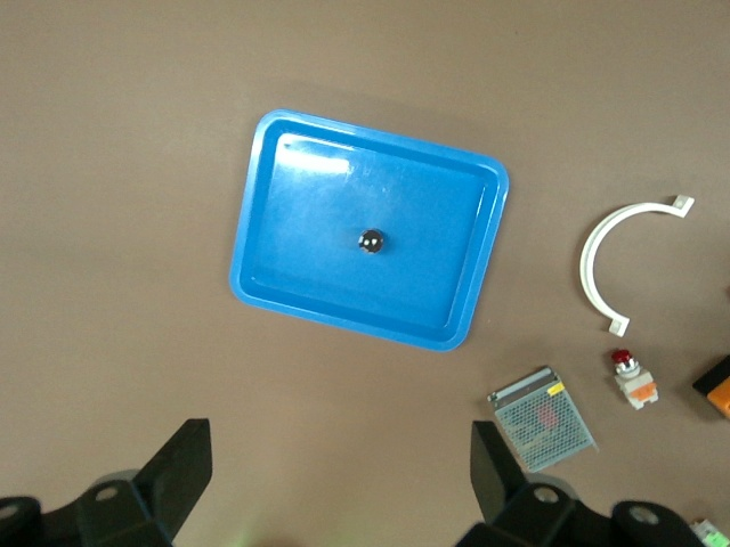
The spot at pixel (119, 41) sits 59 cm from the camera.
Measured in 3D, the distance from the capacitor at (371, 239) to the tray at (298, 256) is 12 cm.
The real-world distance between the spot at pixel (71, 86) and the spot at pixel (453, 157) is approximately 53 cm.
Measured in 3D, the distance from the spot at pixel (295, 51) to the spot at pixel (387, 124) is 15 cm.
